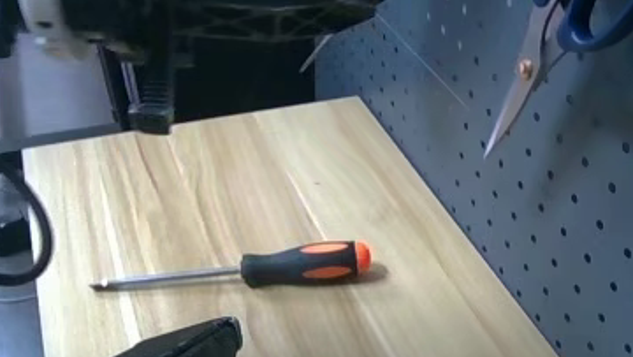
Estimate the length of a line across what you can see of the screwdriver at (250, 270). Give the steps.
Real size ≈ 18.2 cm
Opposite edges: (94, 288), (370, 257)
Apparent size = √((370 − 94)² + (288 − 257)²) = 278 px
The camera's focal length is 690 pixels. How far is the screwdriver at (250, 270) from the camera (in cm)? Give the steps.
Distance from the camera = focal length × real size ÷ apparent size = 690 × 18.2 ÷ 278 = 45.2 cm
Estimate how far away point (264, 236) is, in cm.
50.3
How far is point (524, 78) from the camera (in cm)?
33.7
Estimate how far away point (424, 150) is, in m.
0.557
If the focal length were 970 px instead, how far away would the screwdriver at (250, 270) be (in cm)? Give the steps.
Distance from the camera = focal length × real size ÷ apparent size = 970 × 18.2 ÷ 278 = 63.5 cm
